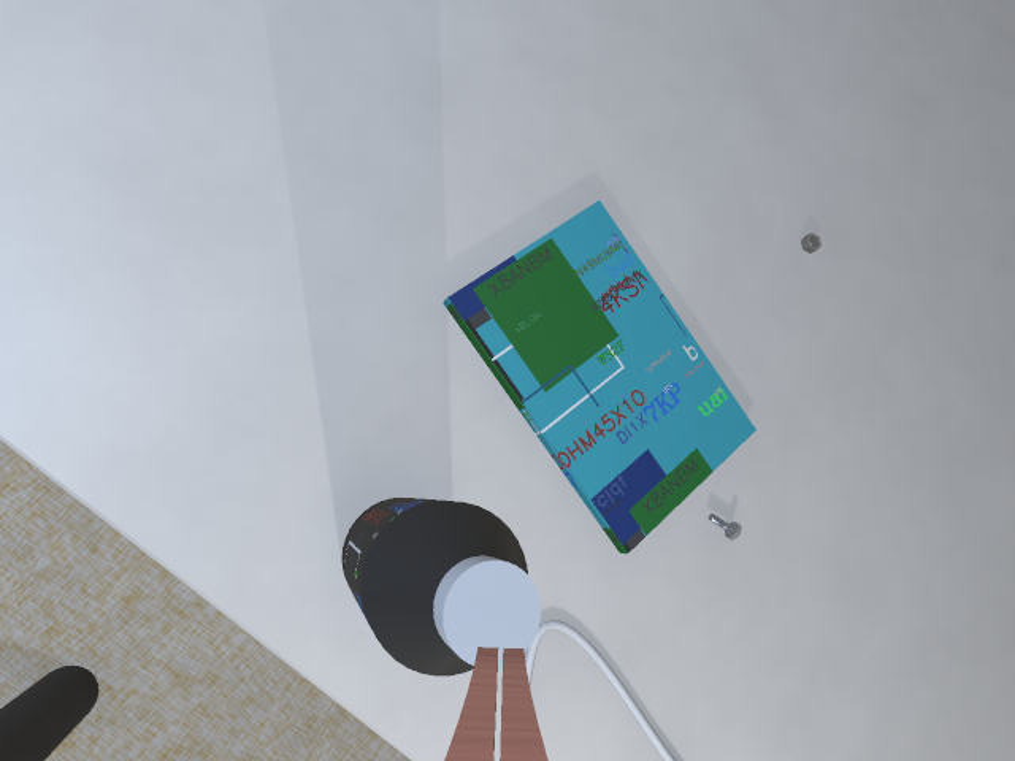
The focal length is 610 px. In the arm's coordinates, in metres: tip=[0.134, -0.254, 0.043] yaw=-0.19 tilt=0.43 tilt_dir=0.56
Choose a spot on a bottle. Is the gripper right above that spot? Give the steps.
Bottle: at (417, 573)
Where the gripper would land: (453, 618)
Error right in the image ≈ -0.006 m
Error up in the image ≈ 0.009 m
Image right, in the arm's axes = (cos(yaw), sin(yaw)) = (cos(-0.19), sin(-0.19)) = (0.982, -0.189)
Image up, in the arm's axes = (-sin(yaw), cos(yaw)) = (0.189, 0.982)
Move = error right × image right + error up × image up = -0.006 × (0.982, -0.189) + 0.009 × (0.189, 0.982) = (-0.004, 0.010) m
Goal = tip + move = (0.134, -0.254) + (-0.004, 0.010) = (0.130, -0.244) m
Length of the move = √((-0.004)² + 0.010²) = 0.011 m
Lined up (within 0.02 m)? 0.011 < 0.02, so yes
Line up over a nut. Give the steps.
Nut: at (809, 240)
Where the gripper would land: (453, 618)
Error right in the image ≈ 0.312 m
Error up in the image ≈ 0.237 m
Image right, in the arm's axes = (cos(yaw), sin(yaw)) = (cos(-0.19), sin(-0.19)) = (0.982, -0.189)
Image up, in the arm's axes = (-sin(yaw), cos(yaw)) = (0.189, 0.982)
Move = error right × image right + error up × image up = 0.312 × (0.982, -0.189) + 0.237 × (0.189, 0.982) = (0.351, 0.174) m
Goal = tip + move = (0.134, -0.254) + (0.351, 0.174) = (0.485, -0.080) m
Length of the move = √(0.351² + 0.174²) = 0.392 m
Lined up before the move (within 0.02 m)? 0.392 ≥ 0.02, so no
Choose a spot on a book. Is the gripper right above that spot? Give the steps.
Book: at (603, 373)
Where the gripper would land: (453, 618)
Error right in the image ≈ 0.133 m
Error up in the image ≈ 0.114 m
Image right, in the arm's axes = (cos(yaw), sin(yaw)) = (cos(-0.19), sin(-0.19)) = (0.982, -0.189)
Image up, in the arm's axes = (-sin(yaw), cos(yaw)) = (0.189, 0.982)
Move = error right × image right + error up × image up = 0.133 × (0.982, -0.189) + 0.114 × (0.189, 0.982) = (0.152, 0.087) m
Goal = tip + move = (0.134, -0.254) + (0.152, 0.087) = (0.286, -0.167) m
Length of the move = √(0.152² + 0.087²) = 0.175 m
Lined up (within 0.02 m)? 0.175 ≥ 0.02, so no
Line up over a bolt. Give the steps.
Bolt: at (728, 528)
Where the gripper would land: (453, 618)
Error right in the image ≈ 0.228 m
Error up in the image ≈ 0.018 m
Image right, in the arm's axes = (cos(yaw), sin(yaw)) = (cos(-0.19), sin(-0.19)) = (0.982, -0.189)
Image up, in the arm's axes = (-sin(yaw), cos(yaw)) = (0.189, 0.982)
Move = error right × image right + error up × image up = 0.228 × (0.982, -0.189) + 0.018 × (0.189, 0.982) = (0.227, -0.025) m
Goal = tip + move = (0.134, -0.254) + (0.227, -0.025) = (0.361, -0.279) m
Length of the move = √(0.227² + (-0.025)²) = 0.228 m
Lined up before the move (within 0.02 m)? 0.228 ≥ 0.02, so no
